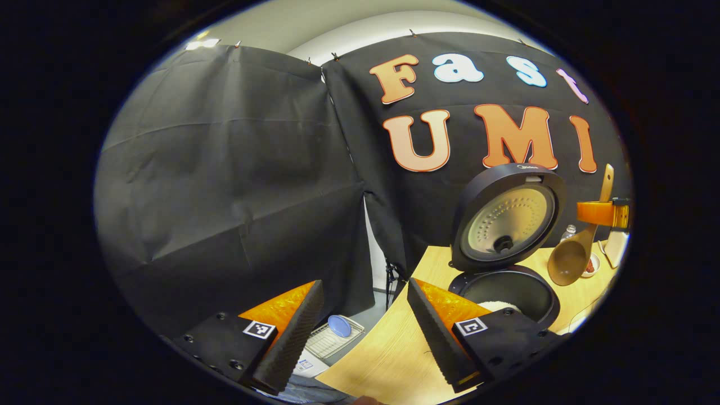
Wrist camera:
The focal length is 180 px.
> Check: the point at (x=342, y=147) nearer than 1.4 metres to camera?
1: Yes
2: No
1
> Find the distance between the point at (x=469, y=88) and the camera.
1: 0.508 metres
2: 0.815 metres
1
> What depth does the camera see the point at (x=484, y=125) at?
1: 0.533 metres
2: 1.139 metres
1
> How far is the point at (x=342, y=147) to the point at (x=269, y=255)?
1: 1.153 metres
2: 0.739 metres
2
> Length of the straight line joining the point at (x=454, y=86) and the point at (x=475, y=222)?
1: 0.718 metres
2: 1.084 metres
3: 1.637 metres
4: 2.471 metres
1
